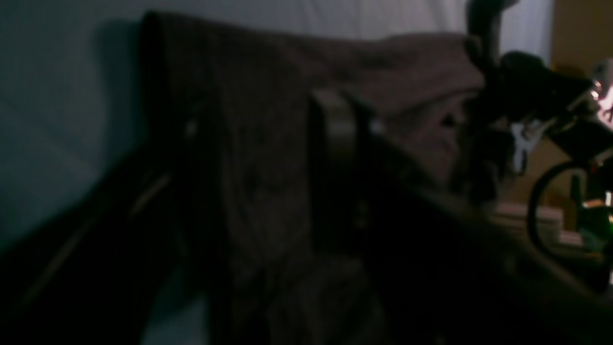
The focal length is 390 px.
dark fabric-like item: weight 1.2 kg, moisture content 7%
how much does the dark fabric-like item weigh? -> 1.2 kg
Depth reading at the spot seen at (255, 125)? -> 168 millimetres
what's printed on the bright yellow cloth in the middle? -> the cloth-like thing in the middle is dark, not bright yellow.
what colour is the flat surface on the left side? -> dark blue-grey
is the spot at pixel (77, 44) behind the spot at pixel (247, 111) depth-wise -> no
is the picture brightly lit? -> no, it's quite dim
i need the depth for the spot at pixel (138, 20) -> 124 millimetres
